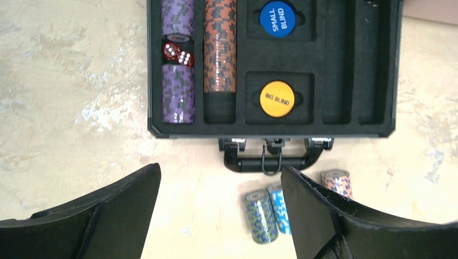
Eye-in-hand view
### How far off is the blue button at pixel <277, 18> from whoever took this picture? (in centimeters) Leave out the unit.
30.9

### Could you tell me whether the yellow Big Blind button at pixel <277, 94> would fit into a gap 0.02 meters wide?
no

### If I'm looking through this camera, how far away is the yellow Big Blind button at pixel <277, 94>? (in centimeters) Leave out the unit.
31.7

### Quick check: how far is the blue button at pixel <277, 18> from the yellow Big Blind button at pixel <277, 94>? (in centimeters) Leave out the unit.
10.0

